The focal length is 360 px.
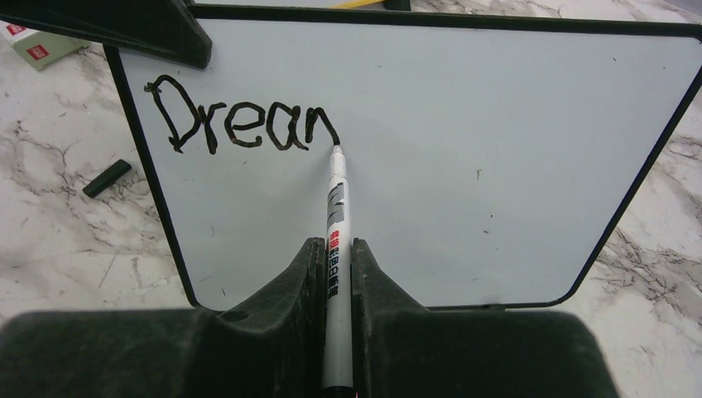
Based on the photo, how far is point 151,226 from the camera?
304 mm

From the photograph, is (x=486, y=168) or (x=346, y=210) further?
(x=486, y=168)

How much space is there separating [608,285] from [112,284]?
439mm

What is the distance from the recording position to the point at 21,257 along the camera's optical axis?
28.6cm

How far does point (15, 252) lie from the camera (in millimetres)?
287

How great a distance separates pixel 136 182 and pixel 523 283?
333 millimetres

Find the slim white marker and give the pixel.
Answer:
[337,186]

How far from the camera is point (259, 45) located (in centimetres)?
16.1

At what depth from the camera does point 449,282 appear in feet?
0.858

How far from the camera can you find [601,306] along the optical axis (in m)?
0.327

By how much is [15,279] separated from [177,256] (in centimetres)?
16.2

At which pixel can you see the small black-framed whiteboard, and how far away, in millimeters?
(463, 166), 206 millimeters

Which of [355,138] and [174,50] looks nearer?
[174,50]

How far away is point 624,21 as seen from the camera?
0.169 meters

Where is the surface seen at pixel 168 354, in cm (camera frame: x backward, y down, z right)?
(-3.1, 1.3, -1.6)

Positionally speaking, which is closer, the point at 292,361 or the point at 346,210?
the point at 292,361

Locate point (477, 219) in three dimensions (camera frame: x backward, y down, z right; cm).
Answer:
(-22.9, 1.1, 8.0)

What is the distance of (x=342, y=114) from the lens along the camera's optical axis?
0.183 m

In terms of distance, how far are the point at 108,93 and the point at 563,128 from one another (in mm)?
382
